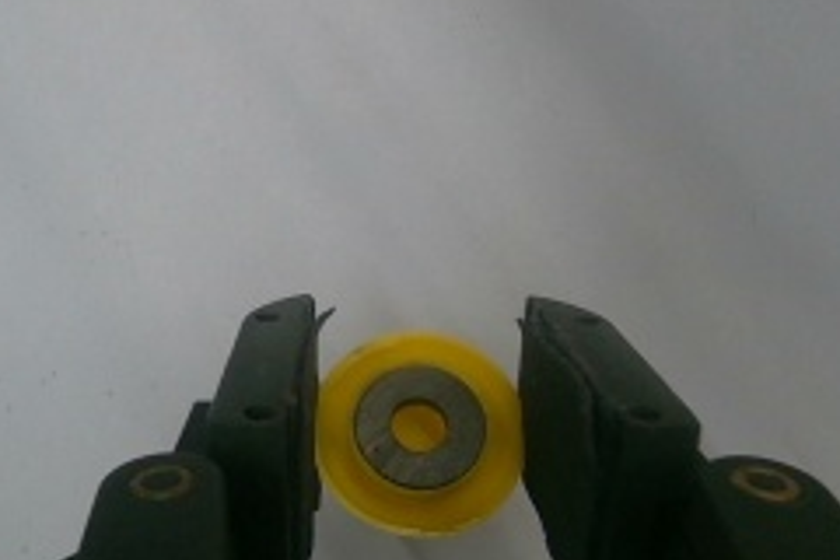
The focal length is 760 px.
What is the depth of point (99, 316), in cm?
14.1
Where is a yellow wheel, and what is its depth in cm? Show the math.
Position in the image: (418, 404)
Edge pixels: (418, 334), (418, 533)
Span in pixels = 533 - 334 = 199 px
Real span ≈ 2.4 cm
Depth = focal length · real span / span in pixels = 760 · 2.4 / 199 = 9.2 cm
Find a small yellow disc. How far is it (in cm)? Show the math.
Position in the image: (404, 509)
Edge pixels: (418, 334), (418, 533)
Span in pixels = 533 - 334 = 199 px
Real span ≈ 2.4 cm
Depth = focal length · real span / span in pixels = 760 · 2.4 / 199 = 9.2 cm
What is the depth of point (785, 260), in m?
0.132
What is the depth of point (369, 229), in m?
0.140
